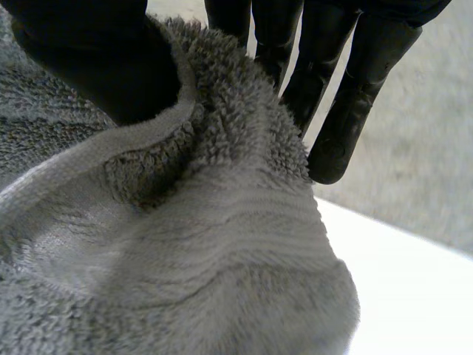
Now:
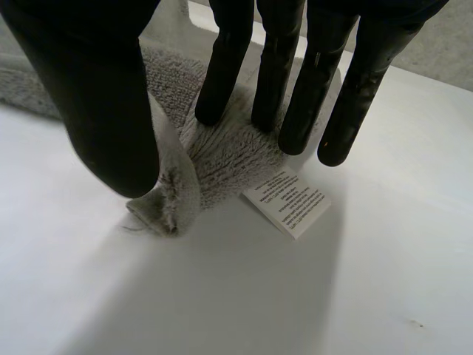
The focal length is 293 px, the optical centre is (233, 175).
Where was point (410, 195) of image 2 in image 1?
out of view
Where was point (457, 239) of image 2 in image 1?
out of view
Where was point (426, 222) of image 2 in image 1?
out of view
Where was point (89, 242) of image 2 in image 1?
out of view
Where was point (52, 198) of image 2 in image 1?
out of view
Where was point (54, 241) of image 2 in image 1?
out of view
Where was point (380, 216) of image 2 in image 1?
out of view
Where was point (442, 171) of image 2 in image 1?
out of view
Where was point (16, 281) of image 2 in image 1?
out of view
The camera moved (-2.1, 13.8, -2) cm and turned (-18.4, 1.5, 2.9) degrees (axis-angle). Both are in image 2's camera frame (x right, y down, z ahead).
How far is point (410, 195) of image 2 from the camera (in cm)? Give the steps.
In image 1: out of view, so can't triangulate
Depth by eye ≈ 27.2 cm
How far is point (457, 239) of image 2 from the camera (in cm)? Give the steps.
In image 1: out of view, so can't triangulate
Depth by eye ≈ 24.5 cm
